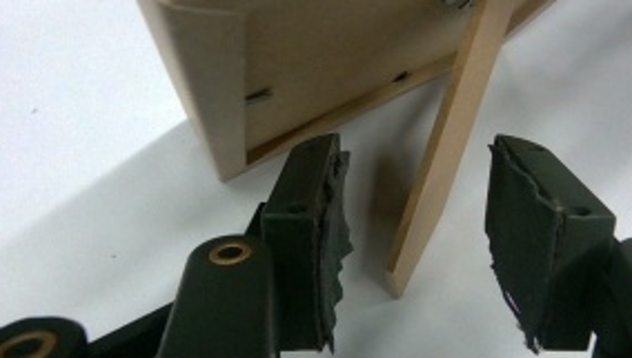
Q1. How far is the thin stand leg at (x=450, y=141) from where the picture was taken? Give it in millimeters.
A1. Roughly 100 mm.

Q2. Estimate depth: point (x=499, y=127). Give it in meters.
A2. Roughly 0.168 m.

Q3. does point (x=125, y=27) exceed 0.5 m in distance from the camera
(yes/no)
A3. No.

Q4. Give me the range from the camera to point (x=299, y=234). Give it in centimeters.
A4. Roughly 7.5 cm.

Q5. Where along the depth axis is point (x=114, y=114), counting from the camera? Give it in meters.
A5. Roughly 0.181 m.

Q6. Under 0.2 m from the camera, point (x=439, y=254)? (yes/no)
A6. Yes.

